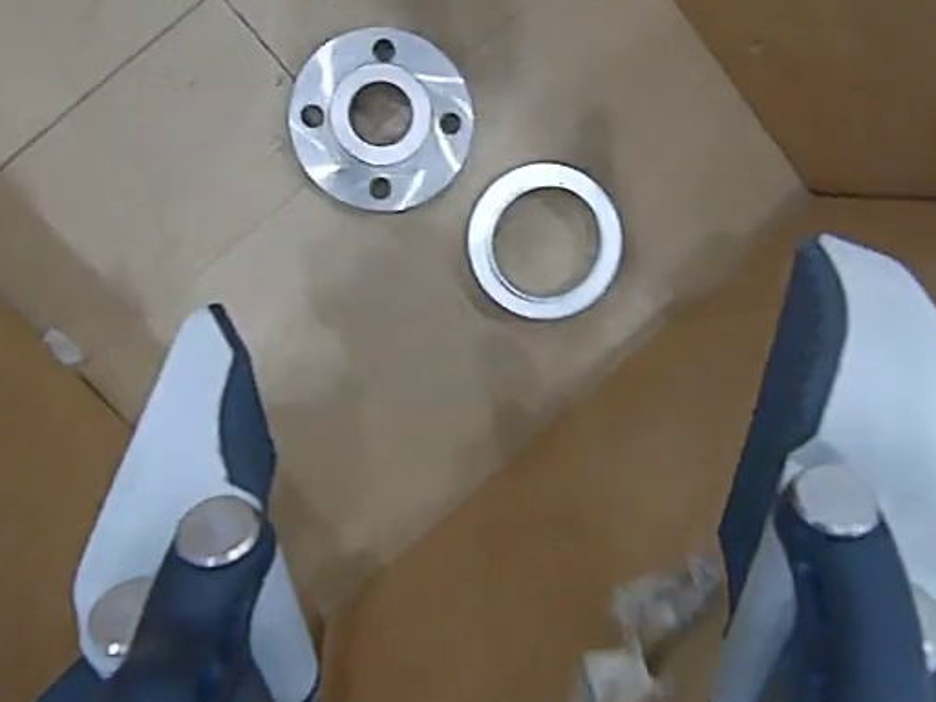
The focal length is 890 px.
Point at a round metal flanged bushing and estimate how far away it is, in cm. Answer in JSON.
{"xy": [375, 176], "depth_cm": 28.0}
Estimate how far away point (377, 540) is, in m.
0.299
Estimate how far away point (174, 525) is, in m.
0.091
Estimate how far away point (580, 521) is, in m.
0.239
